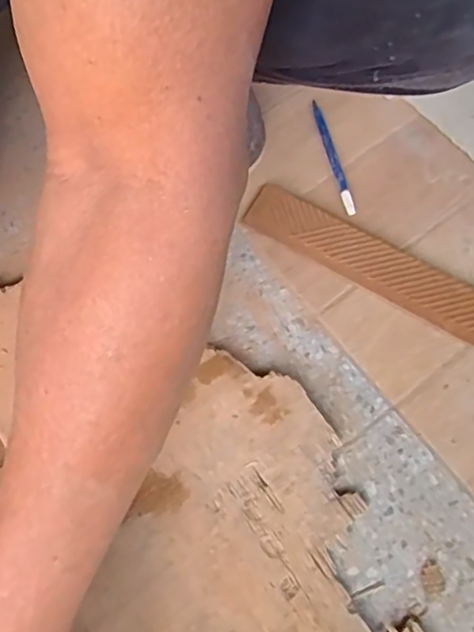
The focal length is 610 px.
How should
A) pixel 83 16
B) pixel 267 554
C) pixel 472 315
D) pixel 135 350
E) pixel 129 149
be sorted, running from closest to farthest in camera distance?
pixel 83 16
pixel 129 149
pixel 135 350
pixel 267 554
pixel 472 315

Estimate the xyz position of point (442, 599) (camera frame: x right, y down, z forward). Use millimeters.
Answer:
(149, 206, 499)

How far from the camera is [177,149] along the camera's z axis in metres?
0.195

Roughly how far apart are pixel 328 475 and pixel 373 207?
0.247 metres

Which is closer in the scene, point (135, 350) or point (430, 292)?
point (135, 350)

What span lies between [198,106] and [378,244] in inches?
16.05

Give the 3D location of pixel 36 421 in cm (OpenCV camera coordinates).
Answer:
(-8.0, 4.0, 23.9)

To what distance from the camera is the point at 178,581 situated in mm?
475

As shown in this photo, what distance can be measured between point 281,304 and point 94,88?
388 mm

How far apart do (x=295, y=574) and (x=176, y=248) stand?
1.160 feet

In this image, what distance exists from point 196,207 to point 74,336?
6.6cm

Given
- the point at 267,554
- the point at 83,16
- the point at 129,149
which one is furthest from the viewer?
the point at 267,554

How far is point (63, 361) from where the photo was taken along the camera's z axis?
22.8 cm

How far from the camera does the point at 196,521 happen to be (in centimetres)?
48.9

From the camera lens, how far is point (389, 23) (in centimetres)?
23.4

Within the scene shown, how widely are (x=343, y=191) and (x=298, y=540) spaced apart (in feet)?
1.022

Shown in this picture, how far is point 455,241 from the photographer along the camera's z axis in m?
0.589

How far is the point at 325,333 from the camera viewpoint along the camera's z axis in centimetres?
55.3

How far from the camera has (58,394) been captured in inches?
9.14

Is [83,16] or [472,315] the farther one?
[472,315]

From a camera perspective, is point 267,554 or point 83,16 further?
point 267,554

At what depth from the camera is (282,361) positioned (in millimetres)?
540

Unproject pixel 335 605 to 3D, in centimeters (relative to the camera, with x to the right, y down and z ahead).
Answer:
(6.8, 20.7, 48.3)
